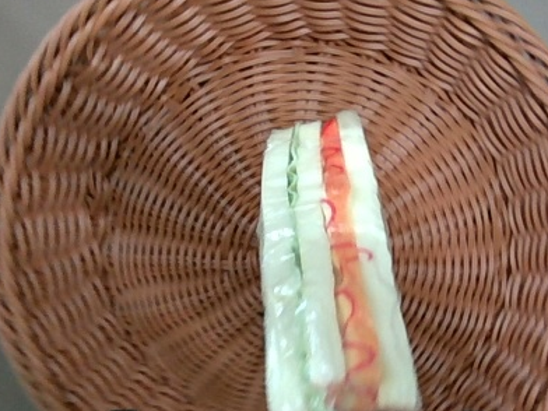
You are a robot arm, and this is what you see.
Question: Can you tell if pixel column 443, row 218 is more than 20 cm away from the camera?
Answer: yes

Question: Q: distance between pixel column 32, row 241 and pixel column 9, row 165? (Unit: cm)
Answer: Somewhere around 3.9 cm.

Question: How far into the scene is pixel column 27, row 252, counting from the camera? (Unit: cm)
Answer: Pixel column 27, row 252 sits about 27.9 cm away.

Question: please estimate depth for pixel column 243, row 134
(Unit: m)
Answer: Somewhere near 0.290 m.

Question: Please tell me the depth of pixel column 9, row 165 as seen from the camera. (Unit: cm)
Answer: Roughly 26.5 cm.

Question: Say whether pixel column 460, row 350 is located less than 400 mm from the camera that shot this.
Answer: yes

